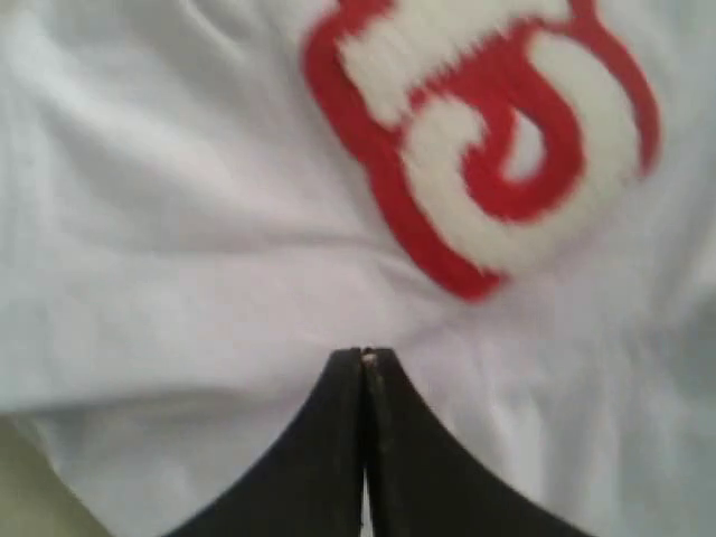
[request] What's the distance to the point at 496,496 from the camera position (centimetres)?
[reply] Close to 6.6 centimetres.
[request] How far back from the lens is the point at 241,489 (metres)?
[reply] Roughly 0.069 metres from the viewpoint.
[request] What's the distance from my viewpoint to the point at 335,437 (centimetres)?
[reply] 8.1 centimetres, roughly.
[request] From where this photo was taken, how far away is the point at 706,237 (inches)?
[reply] Around 5.9 inches.
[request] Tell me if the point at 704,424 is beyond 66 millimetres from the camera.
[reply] yes
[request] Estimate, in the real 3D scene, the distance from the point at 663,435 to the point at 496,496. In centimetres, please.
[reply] About 11.4 centimetres, straight-line.
